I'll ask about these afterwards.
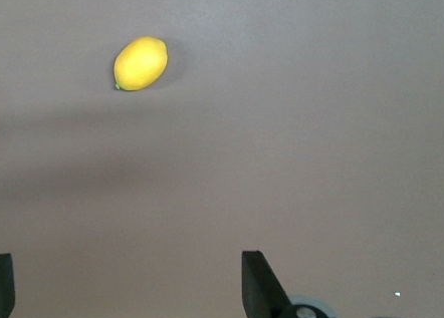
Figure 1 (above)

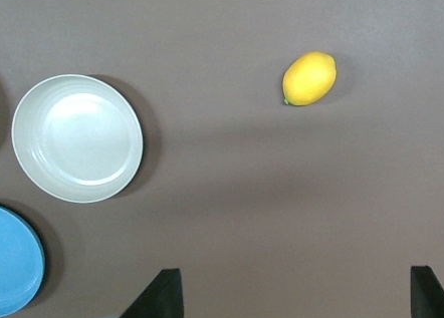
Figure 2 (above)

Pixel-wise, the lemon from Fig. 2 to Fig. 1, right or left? Left
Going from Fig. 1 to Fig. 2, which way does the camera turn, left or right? Left
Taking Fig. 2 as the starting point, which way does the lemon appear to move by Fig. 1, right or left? Left
